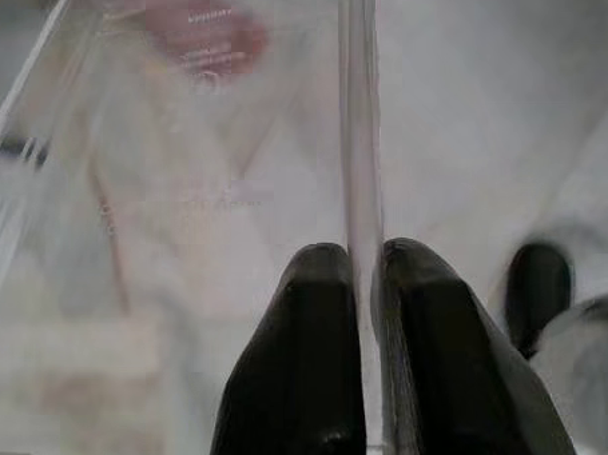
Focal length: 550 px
[request] Please tell me the depth of the point at 599,164 as seen from the camera.
[reply] I'd estimate 57.5 cm.
[request] Is the point at 396,252 farther from the camera than the point at 512,356, or is it the other way around?
[reply] The point at 396,252, I'd say.
[request] What's the camera depth reading for the point at 581,146?
[reply] Roughly 57.8 cm.
[request] From where this photo was taken, how far away is the point at 132,292?
[reply] I'd say 62.1 cm.
[request] Depth estimate for the point at 547,255, please.
[reply] Maybe 58.9 cm.
[request] Tell me how far it is between the point at 581,146 and the point at 599,164.
[reply] approx 2.7 cm
